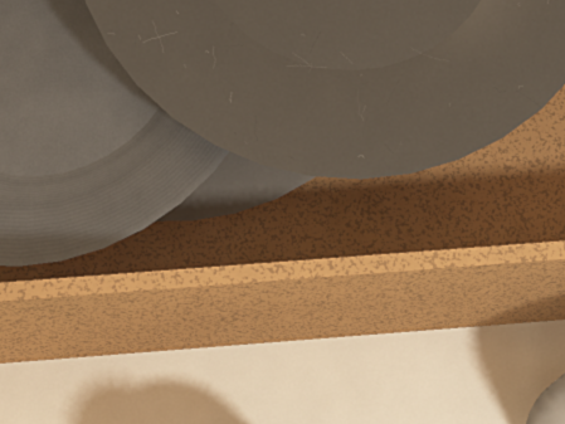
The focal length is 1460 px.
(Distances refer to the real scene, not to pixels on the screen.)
Work out how far pixel x=108, y=342 is from pixel x=162, y=244. Tell me briefly. Answer: Around 61 mm.
distance from camera to pixel x=162, y=244? Tell me briefly. Answer: Maybe 681 mm.
Give the depth of pixel x=325, y=50 relative to the camera. Tell me briefly. Answer: 626 mm or so.
What distance separates pixel x=100, y=198 from pixel x=403, y=137? Tell me briefly. Answer: Just about 133 mm.
Range to pixel x=93, y=271? Tell me briefly. Answer: 676 mm.
From the camera, how far is pixel x=10, y=66? Tell me briefly. Answer: Somewhere near 670 mm.
Depth of pixel x=108, y=342 from the viewer? Tell me briefly. Answer: Approximately 642 mm.
How far back from the lens is pixel x=100, y=198? Answer in a sentence. Answer: Its depth is about 628 mm.
